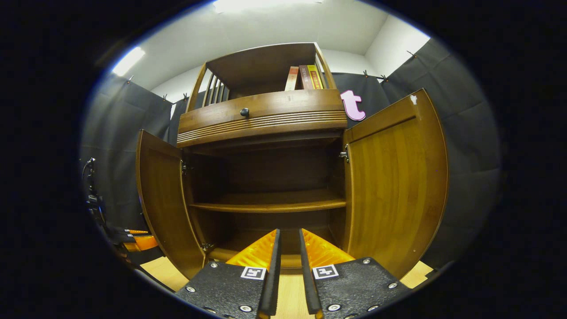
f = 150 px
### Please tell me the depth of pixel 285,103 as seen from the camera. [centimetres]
Approx. 38.0 cm.

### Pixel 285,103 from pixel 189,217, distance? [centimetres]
Approx. 56.3 cm.

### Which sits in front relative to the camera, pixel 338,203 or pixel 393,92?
Pixel 338,203.

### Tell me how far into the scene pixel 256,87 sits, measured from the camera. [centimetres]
Approx. 83.0 cm.

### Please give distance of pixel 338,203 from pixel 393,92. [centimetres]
Approx. 118.5 cm.

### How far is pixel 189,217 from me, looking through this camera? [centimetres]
Approx. 41.3 cm.

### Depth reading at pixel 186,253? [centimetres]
Approx. 32.1 cm.

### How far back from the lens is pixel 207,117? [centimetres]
Approx. 39.4 cm.

